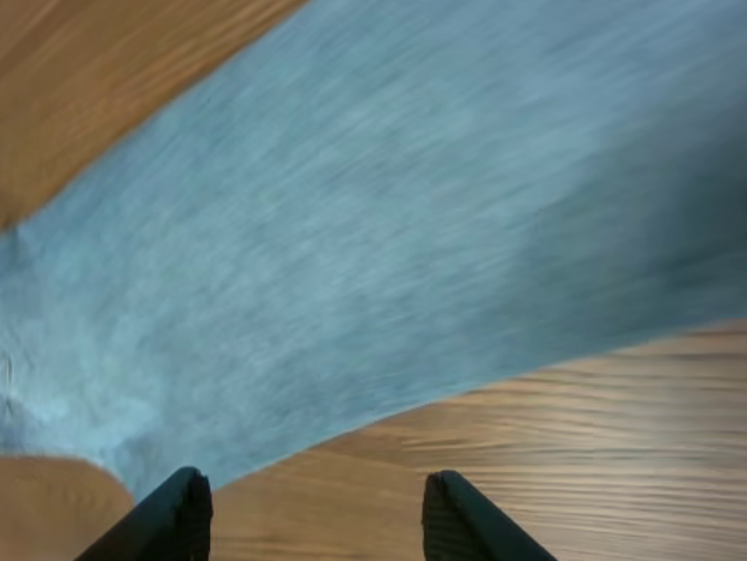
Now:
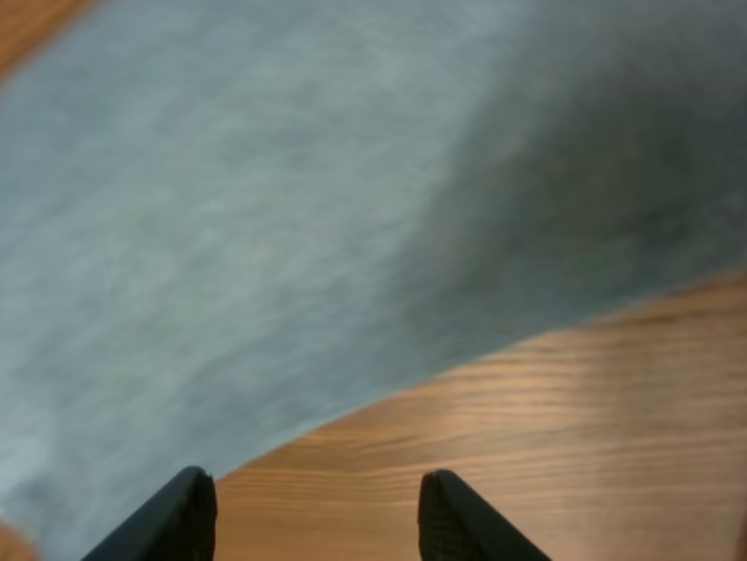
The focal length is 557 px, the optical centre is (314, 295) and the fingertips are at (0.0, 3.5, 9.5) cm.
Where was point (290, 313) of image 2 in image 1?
[365, 317]
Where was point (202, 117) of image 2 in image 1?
[314, 148]
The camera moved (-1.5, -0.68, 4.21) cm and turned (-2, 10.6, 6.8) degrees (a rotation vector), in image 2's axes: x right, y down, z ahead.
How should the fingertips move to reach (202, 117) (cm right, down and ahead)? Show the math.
Match in image 1: (314, 148)
Lens distortion: small
Without the rotation = (314, 148) rotated by (2, -10.6, -6.8) degrees = (190, 131)
Parallax in y = 131 - 117 = 14 px
Pixels from centre = 131 - 295 = -164 px
Depth = (focal length * move down - pixels from centre * move ahead) / parallax = (557 * (-0.68) - (-164) * 4.21) / 14 = (-378.76 - (-690.44)) / 14 = 311.68 / 14 = 22.3 cm
Right of the camera = (x - centre x) * depth / focal length = (202 - 314) * 22.3 / 557 = -4.5 cm
Down from the camera = (y - centre y) * depth / focal length = (117 - 295) * 22.3 / 557 = -7.1 cm
Offset = (right, down, depth) - fingertips = (-4.5, -7.1, 22.3) - (0.0, 3.5, 9.5) = (-4.5, -10.6, 12.8) cm
Between the fingers? no
